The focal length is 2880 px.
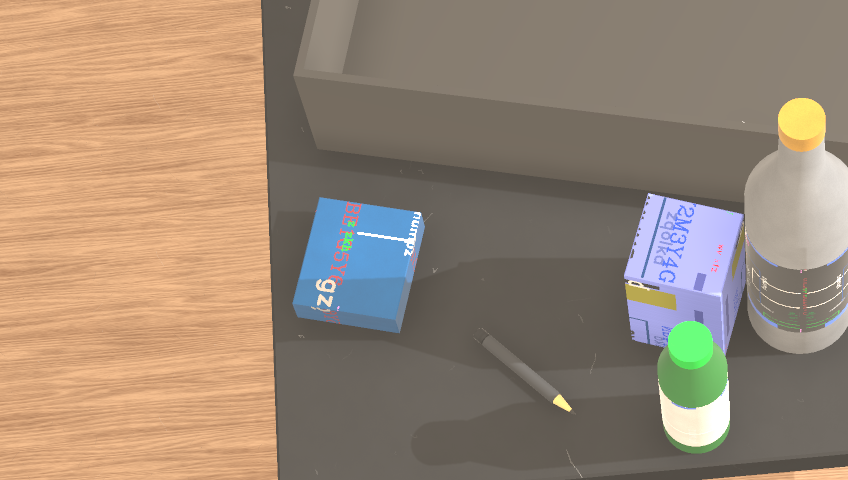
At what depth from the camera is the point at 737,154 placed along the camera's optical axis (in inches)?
81.62

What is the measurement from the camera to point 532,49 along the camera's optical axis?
221.5cm

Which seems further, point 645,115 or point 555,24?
point 555,24

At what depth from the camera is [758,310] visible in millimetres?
2056

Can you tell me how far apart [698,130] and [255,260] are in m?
1.039

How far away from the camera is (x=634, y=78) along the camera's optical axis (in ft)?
7.201

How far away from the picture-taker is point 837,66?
218.0cm

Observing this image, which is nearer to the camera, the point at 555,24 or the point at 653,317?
the point at 653,317

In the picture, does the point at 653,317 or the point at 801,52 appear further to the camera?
the point at 801,52

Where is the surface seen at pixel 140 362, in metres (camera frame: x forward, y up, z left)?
(2.982, -0.127, 0.293)

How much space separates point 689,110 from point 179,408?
0.938 meters

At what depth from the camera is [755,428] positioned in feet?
6.790

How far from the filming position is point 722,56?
86.39 inches

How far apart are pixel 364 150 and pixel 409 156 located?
0.035m

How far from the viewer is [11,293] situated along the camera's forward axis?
9.946 ft

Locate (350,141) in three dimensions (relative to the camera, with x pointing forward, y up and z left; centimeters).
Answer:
(218.0, 7.4, 5.6)

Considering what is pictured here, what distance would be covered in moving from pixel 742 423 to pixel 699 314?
0.098m

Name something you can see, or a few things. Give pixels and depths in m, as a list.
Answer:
- bottle [694, 389]: 1.964 m
